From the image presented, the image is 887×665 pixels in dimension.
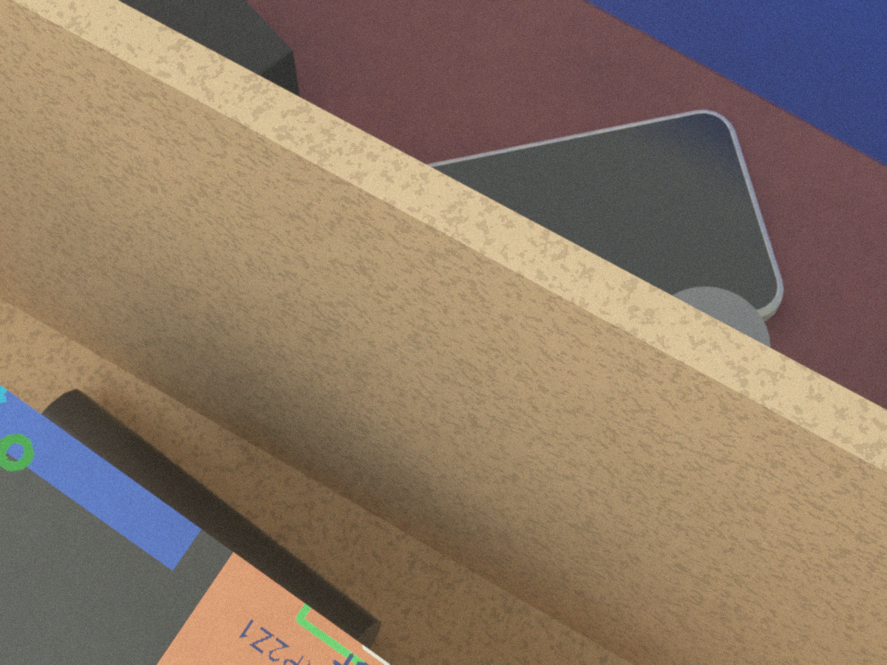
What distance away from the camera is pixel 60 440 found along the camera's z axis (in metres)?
0.397

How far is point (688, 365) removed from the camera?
1.131 ft

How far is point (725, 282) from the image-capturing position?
0.581m

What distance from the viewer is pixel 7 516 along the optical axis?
1.280ft

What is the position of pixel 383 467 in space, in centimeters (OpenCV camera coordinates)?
(-1.6, 3.5, 51.2)

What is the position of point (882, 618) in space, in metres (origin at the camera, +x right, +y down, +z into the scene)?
(0.090, 0.059, 0.401)

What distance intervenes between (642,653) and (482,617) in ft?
0.159

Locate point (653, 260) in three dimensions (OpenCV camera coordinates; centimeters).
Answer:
(6.3, -2.2, 58.4)

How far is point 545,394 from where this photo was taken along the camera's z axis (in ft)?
1.306

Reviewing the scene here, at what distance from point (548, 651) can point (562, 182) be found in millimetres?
144

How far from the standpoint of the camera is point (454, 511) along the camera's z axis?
1.675ft

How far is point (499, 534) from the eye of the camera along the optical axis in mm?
506

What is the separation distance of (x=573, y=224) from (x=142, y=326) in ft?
0.459

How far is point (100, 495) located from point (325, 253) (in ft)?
0.221

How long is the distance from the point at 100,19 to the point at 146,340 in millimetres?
174

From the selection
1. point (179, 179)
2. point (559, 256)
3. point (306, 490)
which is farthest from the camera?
point (306, 490)

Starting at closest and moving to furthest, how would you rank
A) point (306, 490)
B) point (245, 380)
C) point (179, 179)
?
point (179, 179)
point (245, 380)
point (306, 490)

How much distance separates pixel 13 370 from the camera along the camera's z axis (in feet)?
1.898

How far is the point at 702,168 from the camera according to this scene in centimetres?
59.6

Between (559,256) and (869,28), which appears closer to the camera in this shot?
(559,256)

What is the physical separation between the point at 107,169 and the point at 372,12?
0.216 meters
